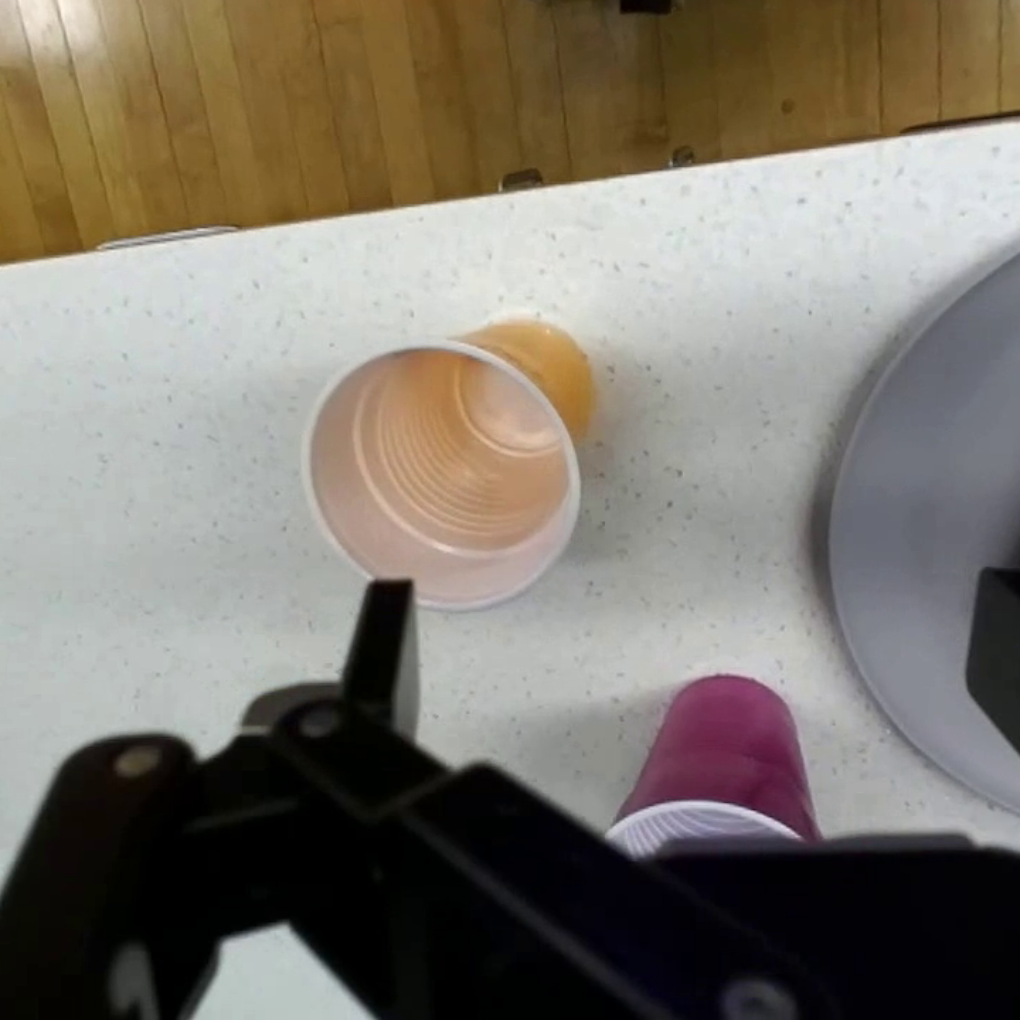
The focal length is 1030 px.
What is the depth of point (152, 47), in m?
1.332
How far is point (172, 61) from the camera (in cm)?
133.1
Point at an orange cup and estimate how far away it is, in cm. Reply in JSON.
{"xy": [445, 475], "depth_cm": 40.7}
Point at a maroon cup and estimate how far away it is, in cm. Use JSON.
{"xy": [726, 744], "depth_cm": 39.0}
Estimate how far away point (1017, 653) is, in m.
0.148
